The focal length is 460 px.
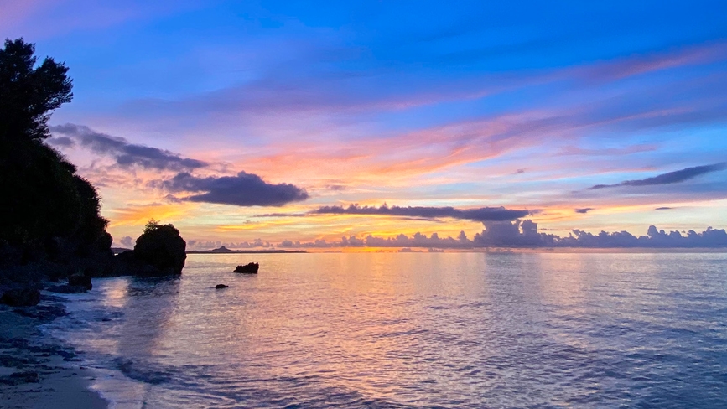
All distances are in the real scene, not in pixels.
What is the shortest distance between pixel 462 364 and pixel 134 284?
2302 inches

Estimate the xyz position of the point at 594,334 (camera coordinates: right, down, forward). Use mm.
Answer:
(14150, 7973, 28347)

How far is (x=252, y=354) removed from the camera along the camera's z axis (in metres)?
22.4

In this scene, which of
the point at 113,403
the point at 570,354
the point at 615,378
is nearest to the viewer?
the point at 113,403

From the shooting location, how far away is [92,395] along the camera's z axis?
1396 centimetres

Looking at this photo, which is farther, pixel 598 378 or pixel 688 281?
pixel 688 281

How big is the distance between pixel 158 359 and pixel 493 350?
52.8 ft

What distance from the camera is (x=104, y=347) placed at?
2205 cm

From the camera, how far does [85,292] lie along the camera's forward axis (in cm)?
4901

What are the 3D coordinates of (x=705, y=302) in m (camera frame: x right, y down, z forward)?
(33.05, 9.52, 44.77)

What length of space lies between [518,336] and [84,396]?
22.9 metres

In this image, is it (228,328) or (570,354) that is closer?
(570,354)

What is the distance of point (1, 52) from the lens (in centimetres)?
3753

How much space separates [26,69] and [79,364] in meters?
32.0

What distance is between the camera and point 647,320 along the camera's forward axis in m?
33.7

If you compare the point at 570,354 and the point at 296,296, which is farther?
the point at 296,296

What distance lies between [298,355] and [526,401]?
429 inches

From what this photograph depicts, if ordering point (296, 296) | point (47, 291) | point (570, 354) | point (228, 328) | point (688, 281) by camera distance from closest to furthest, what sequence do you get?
point (570, 354)
point (228, 328)
point (47, 291)
point (296, 296)
point (688, 281)

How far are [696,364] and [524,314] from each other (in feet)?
57.1

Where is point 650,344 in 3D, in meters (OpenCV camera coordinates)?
(15.74, 7.66, 25.44)

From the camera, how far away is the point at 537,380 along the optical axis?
59.9 feet

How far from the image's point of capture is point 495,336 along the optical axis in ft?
92.7

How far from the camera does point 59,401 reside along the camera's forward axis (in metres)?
12.8
